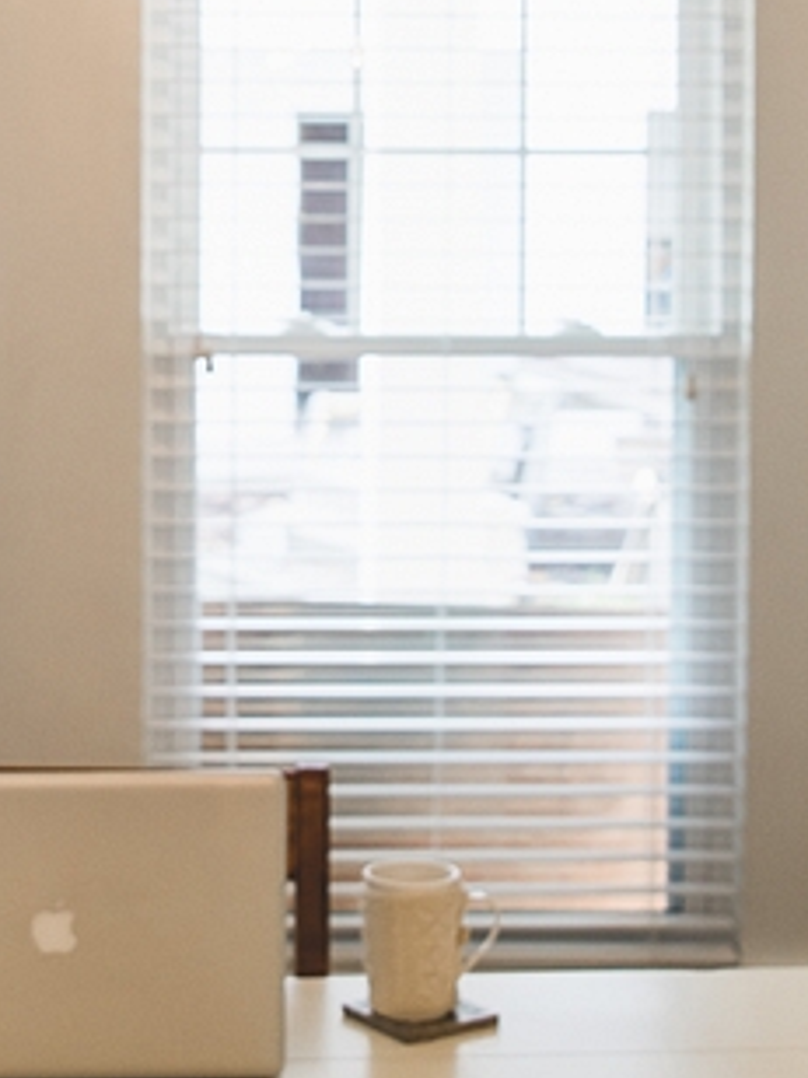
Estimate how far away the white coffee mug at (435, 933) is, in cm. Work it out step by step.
Edge pixels: (426, 854), (426, 1029)
Actual size ≈ 16.2 cm
Size in pixels = 1029 − 854 = 175 px
Focal length ≈ 2490 px
Depth = focal length × actual size ÷ size in pixels = 2490 × 16.2 ÷ 175 = 230.5 cm
